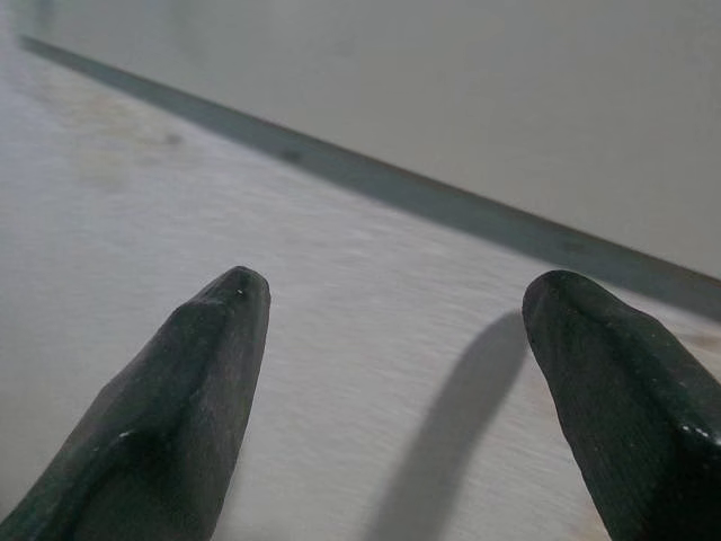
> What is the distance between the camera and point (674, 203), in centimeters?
It's 8.6 centimeters away.
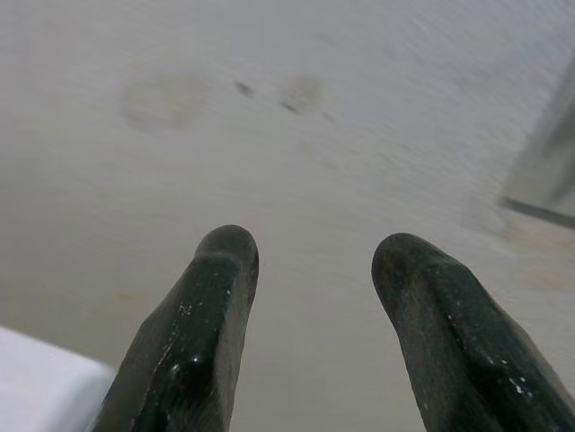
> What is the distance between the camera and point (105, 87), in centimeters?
It's 27.7 centimeters away.
